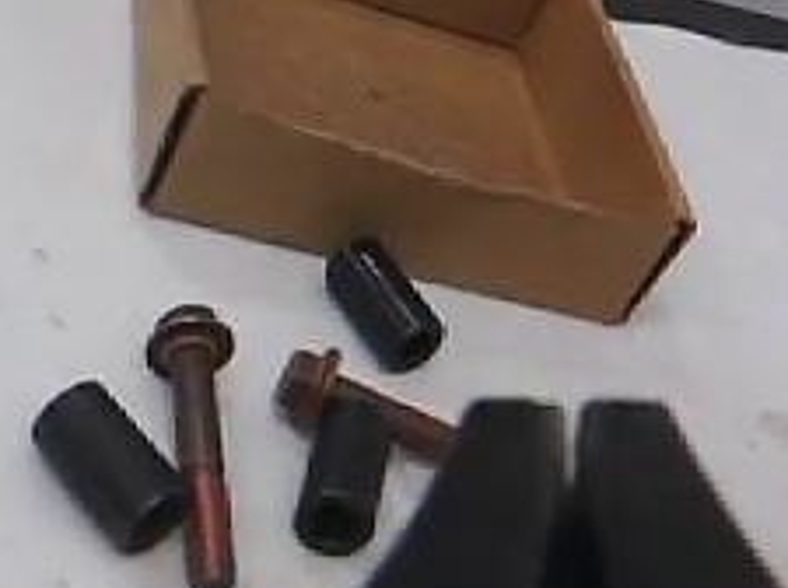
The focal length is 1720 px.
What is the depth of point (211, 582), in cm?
35.0
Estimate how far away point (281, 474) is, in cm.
39.3
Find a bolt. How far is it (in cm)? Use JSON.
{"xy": [190, 344], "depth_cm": 39.7}
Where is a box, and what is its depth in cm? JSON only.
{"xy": [362, 64], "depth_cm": 57.2}
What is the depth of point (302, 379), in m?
0.401
